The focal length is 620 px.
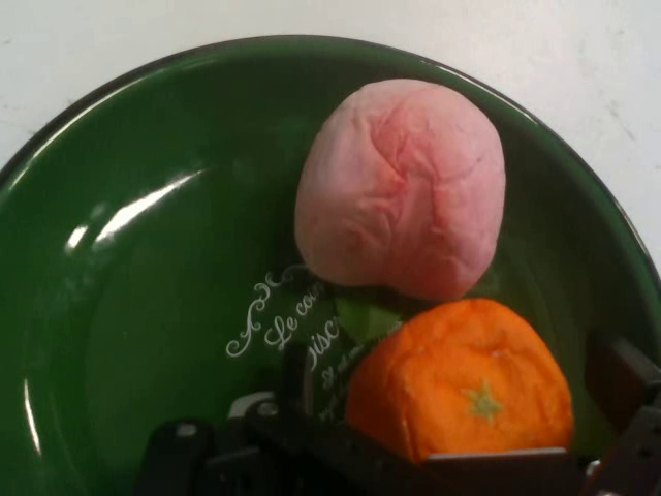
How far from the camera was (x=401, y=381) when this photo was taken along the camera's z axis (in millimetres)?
166

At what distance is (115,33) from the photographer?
0.260 m

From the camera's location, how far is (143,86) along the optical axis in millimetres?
214

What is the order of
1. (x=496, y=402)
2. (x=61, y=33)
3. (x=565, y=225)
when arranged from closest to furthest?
(x=496, y=402), (x=565, y=225), (x=61, y=33)

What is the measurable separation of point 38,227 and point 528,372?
0.504 ft

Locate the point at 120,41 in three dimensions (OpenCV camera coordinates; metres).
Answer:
(-0.087, -0.084, 0.259)

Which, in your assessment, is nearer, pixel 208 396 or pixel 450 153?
pixel 450 153

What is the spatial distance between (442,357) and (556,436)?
1.40 inches

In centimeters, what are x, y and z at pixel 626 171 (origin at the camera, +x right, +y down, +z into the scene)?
(12.2, -3.2, 26.2)

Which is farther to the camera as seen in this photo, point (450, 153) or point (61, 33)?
point (61, 33)

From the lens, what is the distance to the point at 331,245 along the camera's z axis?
19.4 cm

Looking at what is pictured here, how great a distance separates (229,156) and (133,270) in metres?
0.055

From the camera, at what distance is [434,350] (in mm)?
169

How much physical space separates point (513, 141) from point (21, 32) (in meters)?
0.199

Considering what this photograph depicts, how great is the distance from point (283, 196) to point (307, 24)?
0.089m

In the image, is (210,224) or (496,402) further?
(210,224)

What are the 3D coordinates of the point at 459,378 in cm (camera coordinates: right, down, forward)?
(3.4, 3.5, 16.6)

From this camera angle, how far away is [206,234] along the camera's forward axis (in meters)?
0.224

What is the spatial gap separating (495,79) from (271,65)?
0.344ft

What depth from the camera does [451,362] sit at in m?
0.167

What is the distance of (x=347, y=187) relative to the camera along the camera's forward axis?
0.179 meters

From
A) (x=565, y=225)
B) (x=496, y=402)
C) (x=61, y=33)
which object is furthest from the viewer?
(x=61, y=33)

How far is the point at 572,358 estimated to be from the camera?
0.215 m
